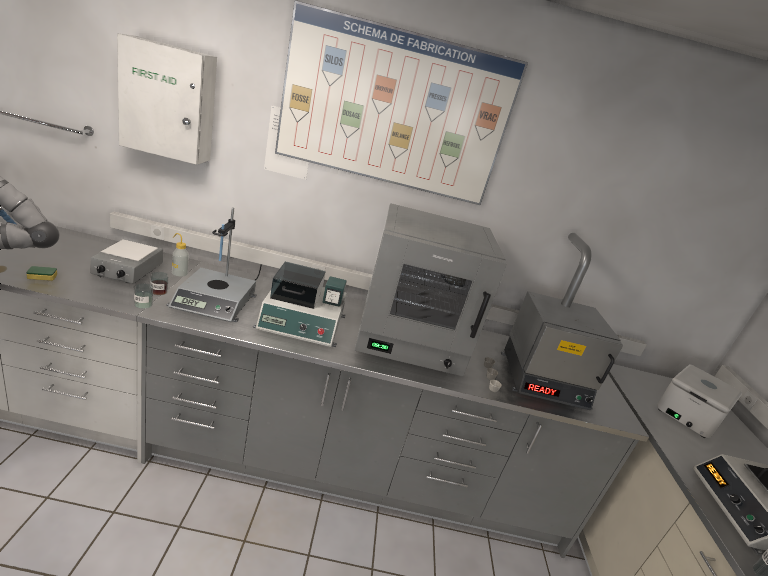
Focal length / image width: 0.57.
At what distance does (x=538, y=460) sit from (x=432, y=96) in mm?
1731

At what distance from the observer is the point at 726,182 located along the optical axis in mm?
2083

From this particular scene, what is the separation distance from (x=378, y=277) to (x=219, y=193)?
40.10 inches

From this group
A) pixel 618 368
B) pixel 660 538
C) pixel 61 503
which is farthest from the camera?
pixel 618 368

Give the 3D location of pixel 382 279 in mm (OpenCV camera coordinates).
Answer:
(-6, -34, 1819)

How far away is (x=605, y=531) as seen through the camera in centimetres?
218.4

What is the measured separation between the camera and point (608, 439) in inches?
79.60

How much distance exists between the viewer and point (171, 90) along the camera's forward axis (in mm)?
1937

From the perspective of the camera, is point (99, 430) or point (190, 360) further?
point (99, 430)

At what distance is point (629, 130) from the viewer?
2019 mm

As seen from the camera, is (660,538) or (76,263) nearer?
(660,538)

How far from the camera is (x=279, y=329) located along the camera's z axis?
1.964 metres

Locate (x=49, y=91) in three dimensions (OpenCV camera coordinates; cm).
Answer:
(-156.9, -92.2, 211.7)

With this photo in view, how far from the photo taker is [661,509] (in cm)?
186.7

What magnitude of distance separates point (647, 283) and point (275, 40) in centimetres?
213.5

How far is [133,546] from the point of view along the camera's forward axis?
1.924 meters

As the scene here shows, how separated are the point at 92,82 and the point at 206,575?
2247 millimetres

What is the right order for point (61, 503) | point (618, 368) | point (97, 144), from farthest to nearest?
1. point (618, 368)
2. point (97, 144)
3. point (61, 503)

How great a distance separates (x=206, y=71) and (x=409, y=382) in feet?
5.221

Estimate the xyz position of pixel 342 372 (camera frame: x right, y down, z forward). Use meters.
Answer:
(-0.181, 0.368, 1.967)

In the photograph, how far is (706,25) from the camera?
160.0 centimetres

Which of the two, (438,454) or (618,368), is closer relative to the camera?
(438,454)

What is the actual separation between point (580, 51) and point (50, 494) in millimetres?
3035
